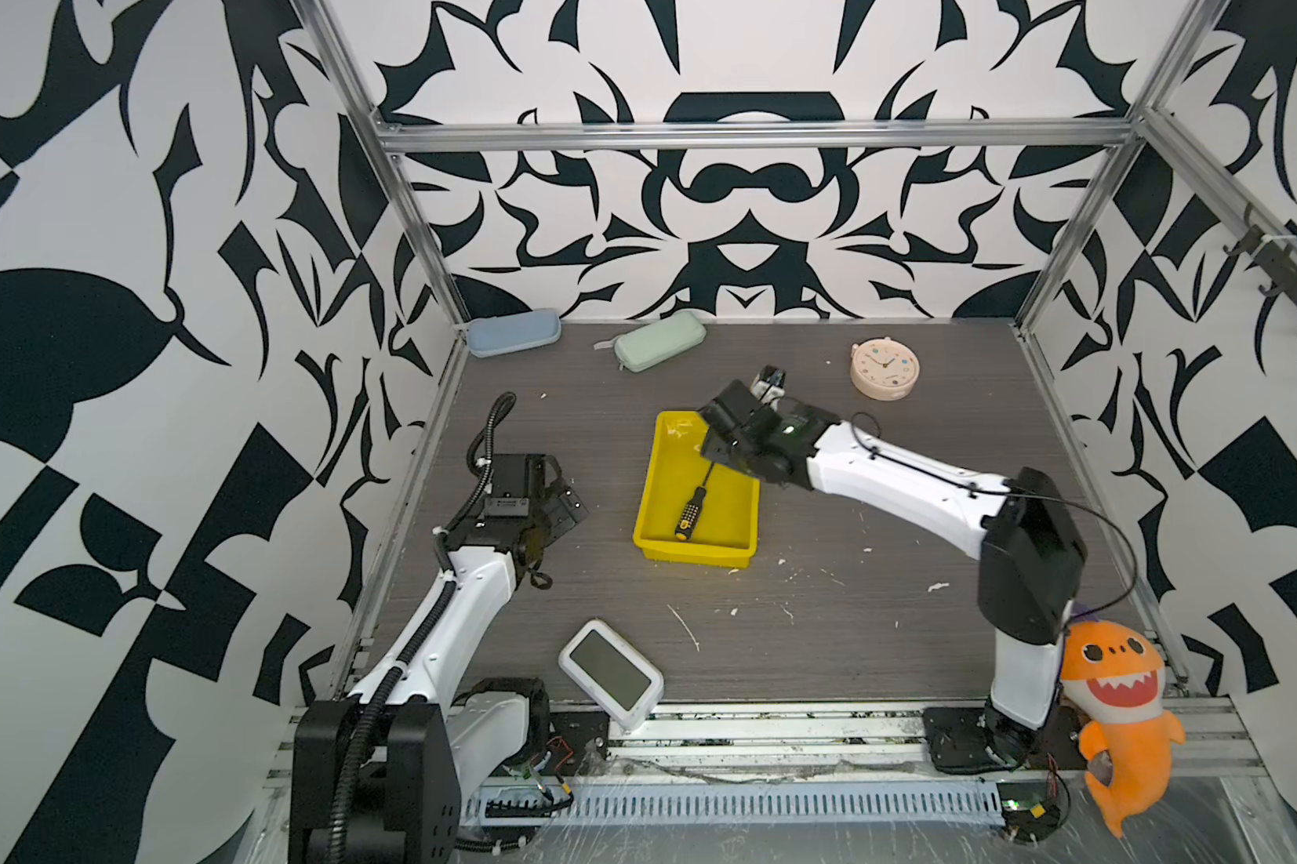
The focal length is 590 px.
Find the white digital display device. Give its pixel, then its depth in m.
(601, 668), 0.772 m
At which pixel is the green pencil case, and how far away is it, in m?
(643, 348), 1.167 m
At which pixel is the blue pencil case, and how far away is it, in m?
(492, 336), 1.188 m
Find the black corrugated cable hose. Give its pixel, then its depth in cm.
(441, 543), 59.4 cm
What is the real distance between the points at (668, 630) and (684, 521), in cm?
15.7
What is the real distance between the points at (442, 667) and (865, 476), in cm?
38.9
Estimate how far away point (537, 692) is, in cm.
68.6
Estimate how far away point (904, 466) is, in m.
0.55
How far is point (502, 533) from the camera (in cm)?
60.4
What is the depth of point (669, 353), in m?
1.18
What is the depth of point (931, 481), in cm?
52.8
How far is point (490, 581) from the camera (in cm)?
55.3
